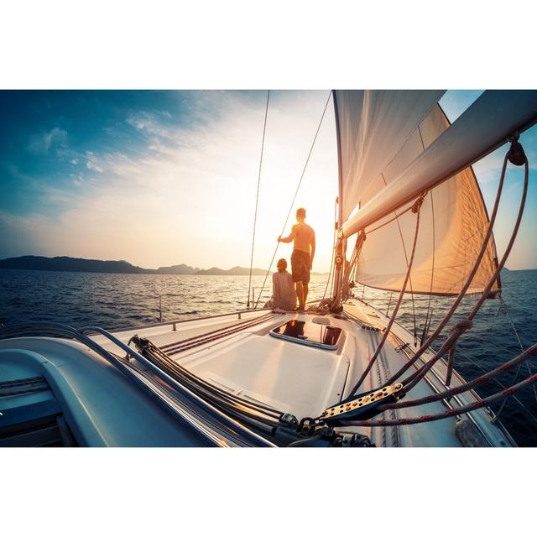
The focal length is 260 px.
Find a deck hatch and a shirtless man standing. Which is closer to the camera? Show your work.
Deck hatch: pixel (309, 334), depth ≈ 248.3 cm
Shirtless man standing: pixel (301, 255), depth ≈ 432.1 cm
Depths: 248.3 < 432.1
Closer: deck hatch
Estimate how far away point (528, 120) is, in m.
1.116
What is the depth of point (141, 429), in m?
1.120
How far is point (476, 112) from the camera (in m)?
1.197
